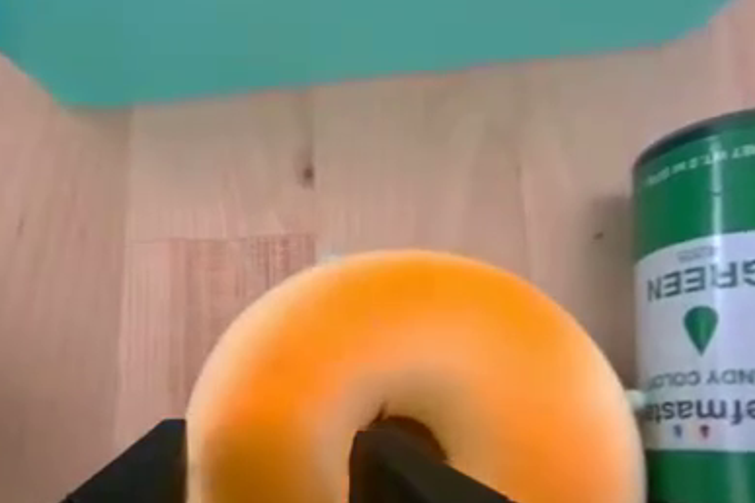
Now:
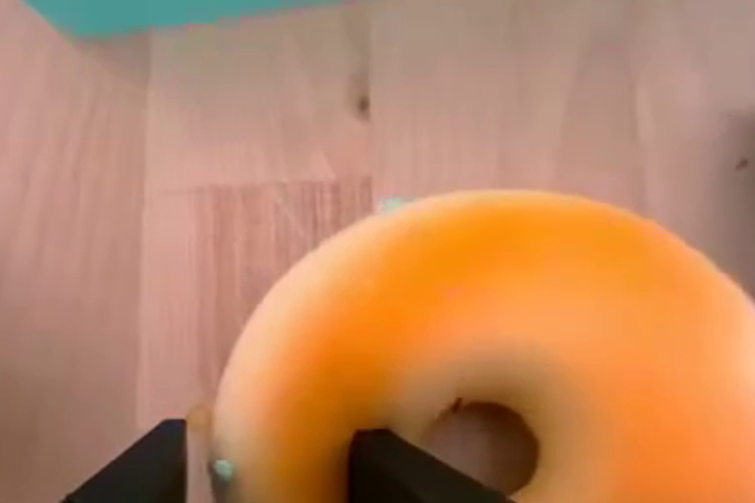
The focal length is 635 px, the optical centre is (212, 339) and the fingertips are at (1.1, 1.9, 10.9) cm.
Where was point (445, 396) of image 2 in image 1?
[366, 412]
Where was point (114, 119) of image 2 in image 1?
[99, 178]
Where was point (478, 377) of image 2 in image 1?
[399, 396]
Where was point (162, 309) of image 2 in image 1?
[138, 339]
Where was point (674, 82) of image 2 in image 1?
[549, 169]
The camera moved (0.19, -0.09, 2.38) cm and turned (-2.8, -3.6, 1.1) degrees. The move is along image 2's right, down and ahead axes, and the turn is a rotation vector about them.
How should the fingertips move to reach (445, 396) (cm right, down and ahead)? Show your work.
Match in image 1: (366, 412)
Lens distortion: small
Corrected for the turn = (366, 412) rotated by (2.8, 3.6, -1.1) degrees = (409, 378)
Parallax in x = 409 - 445 = -36 px
Pixels from centre = 409 - 212 = 197 px
Depth = (focal length * move right - pixels from centre * move ahead) / parallax = (635 * 0.19 - 197 * 2.38) / (-36) = (120.65 - 468.86) / (-36) = -348.21 / (-36) = 9.7 cm
Right of the camera = (x - centre x) * depth / focal length = (445 - 212) * 9.7 / 635 = 3.6 cm
Down from the camera = (y - centre y) * depth / focal length = (396 - 339) * 9.7 / 635 = 0.9 cm
From the fingertips = (right, down, depth) - fingertips = (3.6, 0.9, 9.7) - (1.1, 1.9, 10.9) = (2.5, -1.0, -1.2) cm
Between the fingers? maybe
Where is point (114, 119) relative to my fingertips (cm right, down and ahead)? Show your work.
Match in image 1: (99, 178)
Lens distortion: small
Corrected for the turn = (99, 178) rotated by (2.8, 3.6, -1.1) degrees = (135, 148)
Parallax in y = 148 - 119 = 29 px
Pixels from centre = 148 - 339 = -191 px
Depth = (focal length * move down - pixels from centre * move ahead) / parallax = (635 * (-0.09) - (-191) * 2.38) / 29 = (-57.15 - (-454.58)) / 29 = 397.43 / 29 = 13.7 cm
Right of the camera = (x - centre x) * depth / focal length = (114 - 212) * 13.7 / 635 = -2.1 cm
Down from the camera = (y - centre y) * depth / focal length = (119 - 339) * 13.7 / 635 = -4.7 cm
From the fingertips = (right, down, depth) - fingertips = (-2.1, -4.7, 13.7) - (1.1, 1.9, 10.9) = (-3.2, -6.6, 2.8) cm
Between the fingers? no
